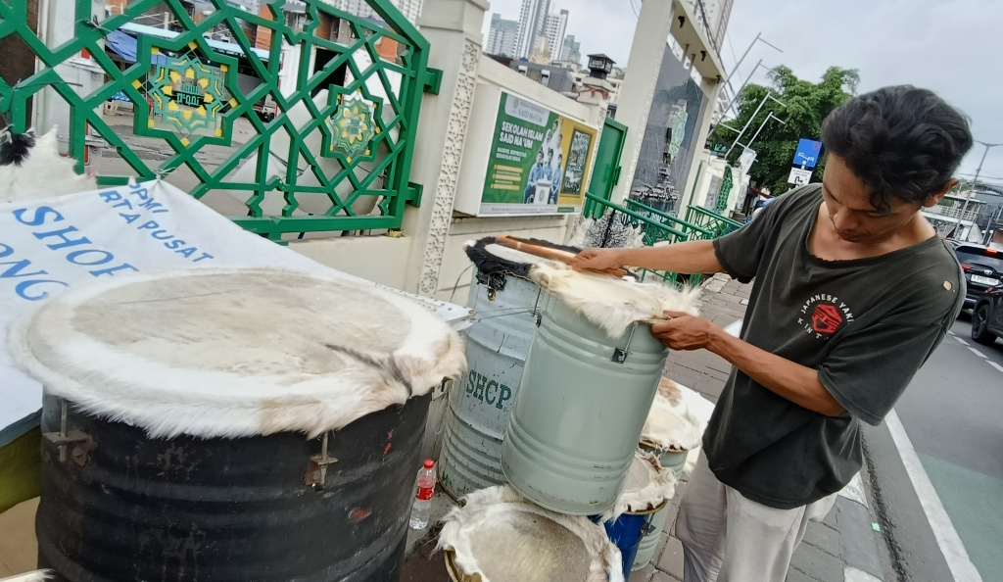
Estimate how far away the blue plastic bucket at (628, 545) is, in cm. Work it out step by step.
Endpoints: (663, 502), (625, 581)
Actual span ~ 35.0 cm
Apparent span = sqrt((663 - 625)**2 + (581 - 502)**2) = 88 px
Focal length ~ 580 px
Distance from the camera = focal length * actual span / apparent span = 580 * 35.0 / 88 = 230.7 cm
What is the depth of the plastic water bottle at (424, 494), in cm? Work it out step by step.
Endpoints: (430, 458), (417, 530)
Actual span ~ 34.1 cm
Apparent span = sqrt((430 - 417)**2 + (530 - 458)**2) = 73 px
Distance from the camera = focal length * actual span / apparent span = 580 * 34.1 / 73 = 270.9 cm
